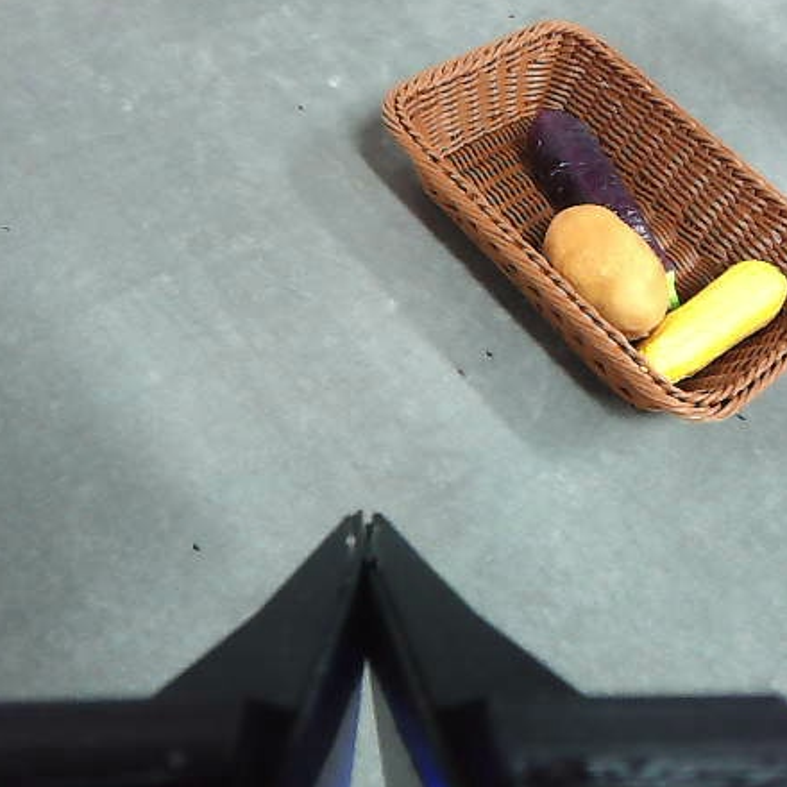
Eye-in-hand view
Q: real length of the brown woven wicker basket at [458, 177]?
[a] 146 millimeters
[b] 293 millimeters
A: b
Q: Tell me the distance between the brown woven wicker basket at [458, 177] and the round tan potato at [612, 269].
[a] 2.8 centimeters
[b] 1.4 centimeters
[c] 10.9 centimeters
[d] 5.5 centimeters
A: c
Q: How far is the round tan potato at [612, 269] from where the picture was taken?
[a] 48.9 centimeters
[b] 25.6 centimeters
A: a
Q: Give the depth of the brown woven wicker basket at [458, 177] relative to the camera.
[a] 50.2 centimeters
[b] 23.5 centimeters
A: a
